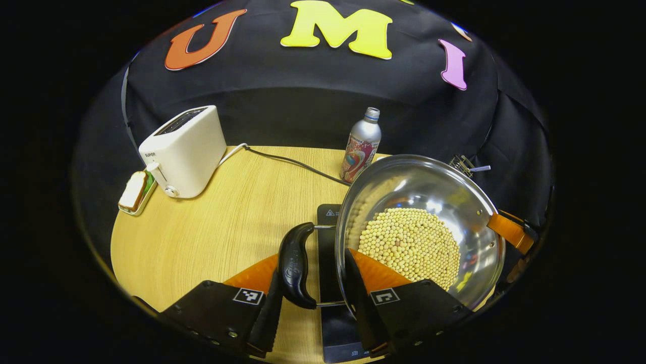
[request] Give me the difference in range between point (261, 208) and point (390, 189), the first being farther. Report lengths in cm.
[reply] About 5.7 centimeters
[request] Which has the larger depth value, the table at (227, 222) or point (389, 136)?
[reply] Point (389, 136)
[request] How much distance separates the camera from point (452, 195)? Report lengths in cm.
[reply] About 21.5 centimeters
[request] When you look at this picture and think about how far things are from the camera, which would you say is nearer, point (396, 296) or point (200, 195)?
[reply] Point (396, 296)
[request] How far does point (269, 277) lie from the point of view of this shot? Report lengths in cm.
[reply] About 9.6 centimeters
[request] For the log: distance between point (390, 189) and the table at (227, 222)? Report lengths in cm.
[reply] About 28.3 centimeters
